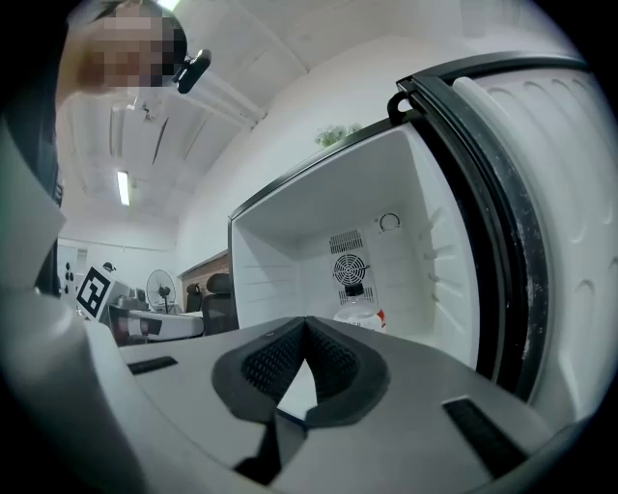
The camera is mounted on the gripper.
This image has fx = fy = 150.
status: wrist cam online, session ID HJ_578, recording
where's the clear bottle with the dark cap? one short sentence It's inside the open white-lined compartment, in front of the back wall.
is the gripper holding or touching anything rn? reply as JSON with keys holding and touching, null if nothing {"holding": null, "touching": null}
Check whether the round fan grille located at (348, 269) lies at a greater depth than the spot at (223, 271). No.
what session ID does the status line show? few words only HJ_578
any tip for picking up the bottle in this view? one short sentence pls Grip it gently around the body so the clear plastic doesn't get crushed, and keep clear of the compartment walls.
